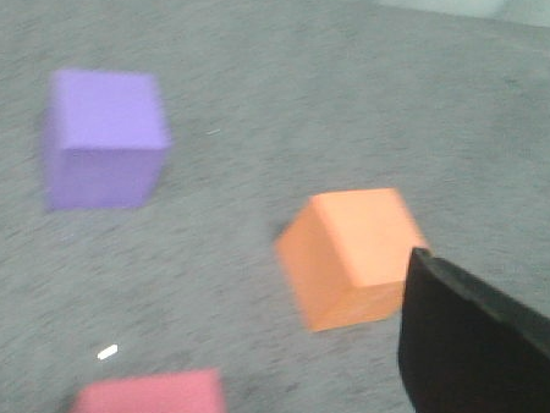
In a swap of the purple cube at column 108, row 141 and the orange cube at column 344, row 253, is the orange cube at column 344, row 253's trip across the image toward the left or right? left
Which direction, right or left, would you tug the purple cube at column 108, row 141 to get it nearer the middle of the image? right
